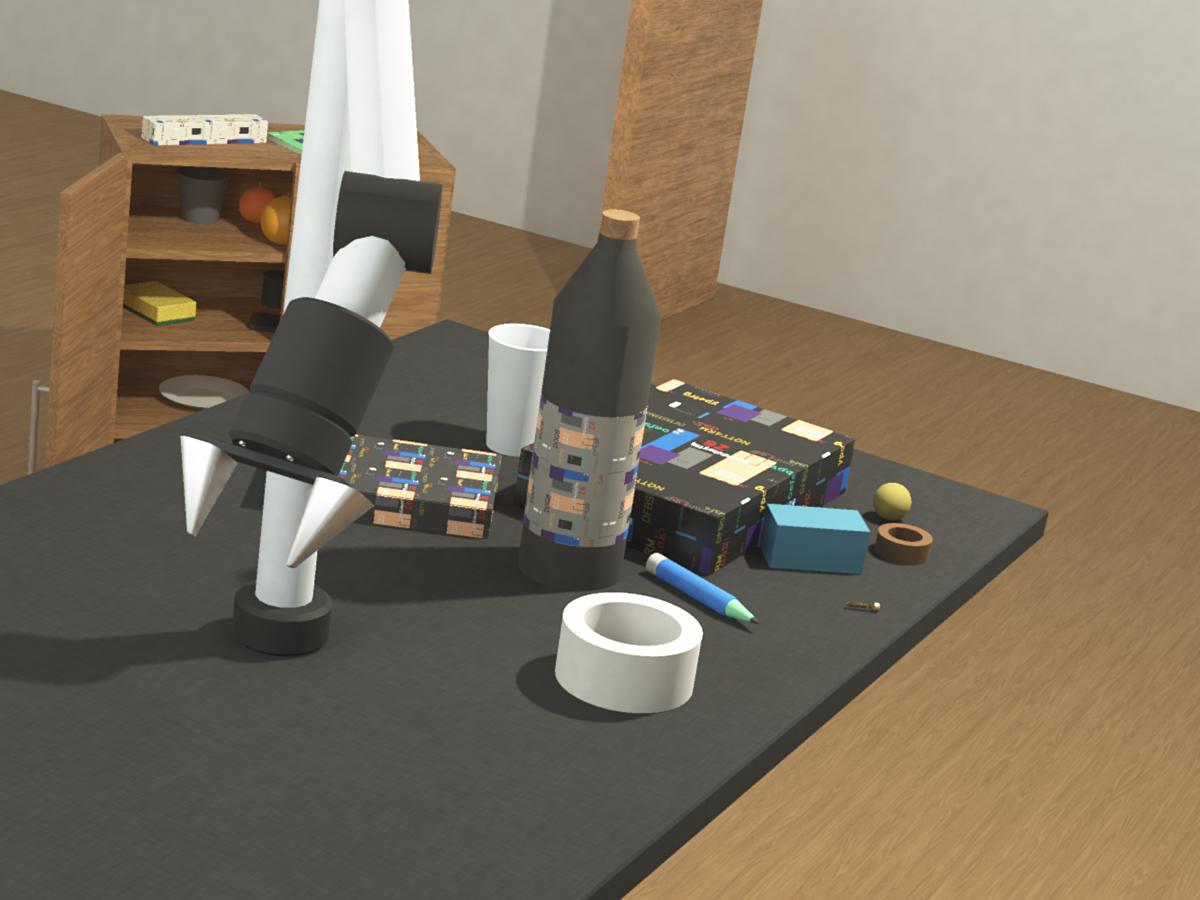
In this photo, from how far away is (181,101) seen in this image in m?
6.44

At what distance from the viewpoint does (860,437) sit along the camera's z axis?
16.193ft

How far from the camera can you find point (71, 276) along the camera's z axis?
10.650 ft

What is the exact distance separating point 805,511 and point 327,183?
1.941 feet

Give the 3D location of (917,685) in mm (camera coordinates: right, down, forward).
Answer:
(530, 393, 3834)

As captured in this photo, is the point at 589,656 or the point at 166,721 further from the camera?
the point at 589,656

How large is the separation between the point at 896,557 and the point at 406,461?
0.45m

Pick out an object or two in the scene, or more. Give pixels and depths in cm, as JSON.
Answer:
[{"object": "bottle", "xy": [591, 416], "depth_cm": 184.5}, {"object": "cup", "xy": [514, 385], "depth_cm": 213.1}]

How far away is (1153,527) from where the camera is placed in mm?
4676

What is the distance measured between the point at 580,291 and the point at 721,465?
29.8 cm

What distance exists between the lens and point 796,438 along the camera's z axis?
2.15 meters

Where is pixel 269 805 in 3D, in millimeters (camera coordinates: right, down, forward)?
(-218, 235, 1517)

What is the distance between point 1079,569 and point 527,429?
247.7cm

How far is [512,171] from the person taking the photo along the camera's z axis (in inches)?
238.17

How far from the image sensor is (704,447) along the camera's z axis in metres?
2.10

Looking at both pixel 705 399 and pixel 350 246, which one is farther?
pixel 705 399

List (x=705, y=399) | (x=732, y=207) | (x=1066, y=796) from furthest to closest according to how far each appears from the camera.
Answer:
(x=732, y=207) > (x=1066, y=796) > (x=705, y=399)

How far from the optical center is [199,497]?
1.38m
